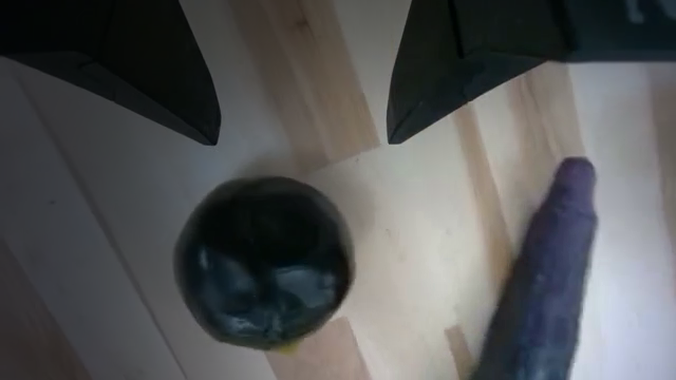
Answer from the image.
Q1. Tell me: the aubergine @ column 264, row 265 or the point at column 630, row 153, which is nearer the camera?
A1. aubergine @ column 264, row 265

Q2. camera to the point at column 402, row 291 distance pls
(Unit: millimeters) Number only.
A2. 170

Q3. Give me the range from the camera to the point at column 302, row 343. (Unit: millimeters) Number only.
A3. 174

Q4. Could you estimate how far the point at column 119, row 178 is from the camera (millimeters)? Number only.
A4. 153

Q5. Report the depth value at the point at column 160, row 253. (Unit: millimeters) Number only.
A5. 161

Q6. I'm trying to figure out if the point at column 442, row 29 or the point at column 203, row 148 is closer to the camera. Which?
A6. point at column 442, row 29

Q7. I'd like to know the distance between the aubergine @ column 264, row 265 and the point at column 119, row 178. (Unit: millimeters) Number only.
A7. 92

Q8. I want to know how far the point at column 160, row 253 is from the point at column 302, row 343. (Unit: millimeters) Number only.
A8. 83

